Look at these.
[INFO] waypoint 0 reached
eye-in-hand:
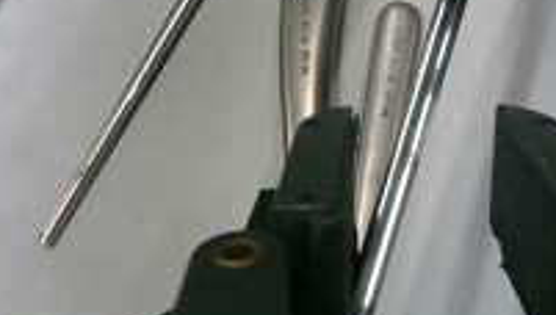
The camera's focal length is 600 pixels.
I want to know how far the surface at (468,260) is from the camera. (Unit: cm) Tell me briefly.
15.3 cm, roughly.
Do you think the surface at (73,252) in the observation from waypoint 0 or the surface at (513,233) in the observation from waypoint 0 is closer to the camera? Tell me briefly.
the surface at (513,233) in the observation from waypoint 0
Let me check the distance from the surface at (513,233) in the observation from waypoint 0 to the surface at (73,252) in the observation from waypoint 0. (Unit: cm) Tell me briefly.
Straight line: 12.5 cm.
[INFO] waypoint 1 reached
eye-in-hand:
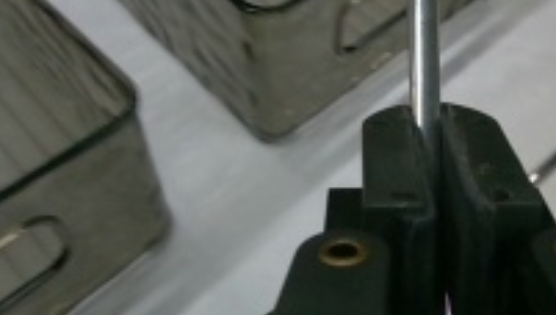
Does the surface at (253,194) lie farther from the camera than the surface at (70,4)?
No.
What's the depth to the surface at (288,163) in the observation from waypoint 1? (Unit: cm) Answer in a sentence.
Its depth is about 24.0 cm.
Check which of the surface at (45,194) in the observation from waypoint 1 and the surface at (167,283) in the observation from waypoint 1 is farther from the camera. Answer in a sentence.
It would be the surface at (167,283) in the observation from waypoint 1.
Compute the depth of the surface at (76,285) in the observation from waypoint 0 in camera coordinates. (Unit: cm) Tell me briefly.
17.2 cm from the camera.
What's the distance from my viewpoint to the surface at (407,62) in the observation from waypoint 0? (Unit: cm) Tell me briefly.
Maybe 16.9 cm.
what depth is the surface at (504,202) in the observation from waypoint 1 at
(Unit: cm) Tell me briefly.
Approximately 7.3 cm.
